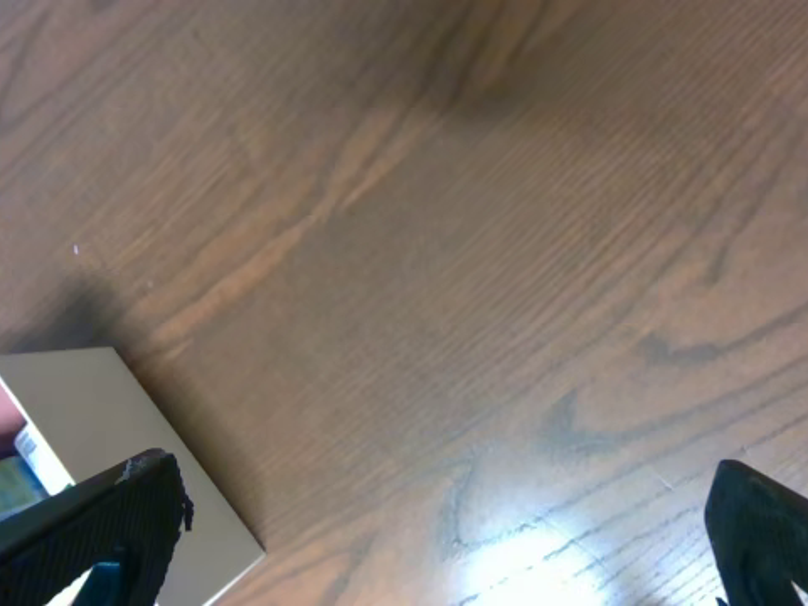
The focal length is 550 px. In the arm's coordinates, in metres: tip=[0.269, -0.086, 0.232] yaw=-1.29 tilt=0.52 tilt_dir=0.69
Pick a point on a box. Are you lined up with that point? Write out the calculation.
Box: at (56, 404)
Going straight down, the gripper lands at: (529, 376)
Offset right in the picture ≈ -0.274 m
Offset up in the picture ≈ -0.019 m
Picture right, in the arm's axes = (cos(yaw), sin(yaw)) = (cos(-1.29), sin(-1.29)) = (0.277, -0.961)
Picture up, in the arm's axes = (-sin(yaw), cos(yaw)) = (0.961, 0.277)
Move = offset right · picture right + offset up · picture up = -0.274 · (0.277, -0.961) + (-0.019) · (0.961, 0.277) = (-0.094, 0.258) m
Goal = tip + move = (0.269, -0.086) + (-0.094, 0.258) = (0.175, 0.172) m
Distance to move = √((-0.094)² + 0.258²) = 0.275 m
Lined up (within 0.02 m)? 0.275 ≥ 0.02, so no
